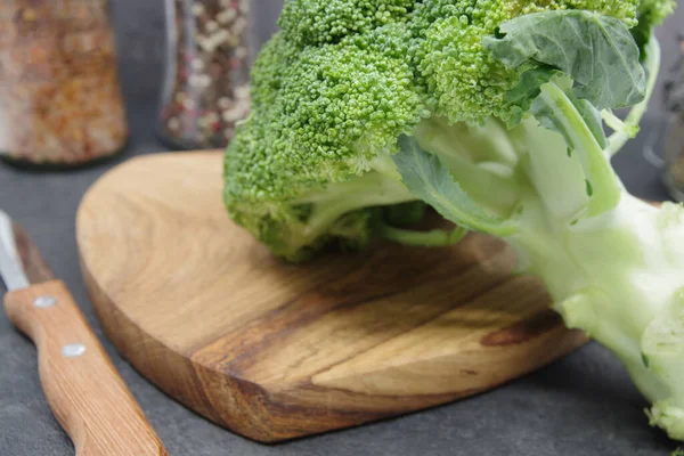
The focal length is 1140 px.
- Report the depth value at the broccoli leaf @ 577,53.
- About 375 millimeters.
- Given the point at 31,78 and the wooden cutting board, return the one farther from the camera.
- The point at 31,78.
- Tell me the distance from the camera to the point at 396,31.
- About 413 millimeters.
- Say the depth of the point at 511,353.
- About 444 millimeters.
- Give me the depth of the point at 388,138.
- About 400 millimeters.
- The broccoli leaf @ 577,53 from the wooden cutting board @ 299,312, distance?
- About 155 millimeters.
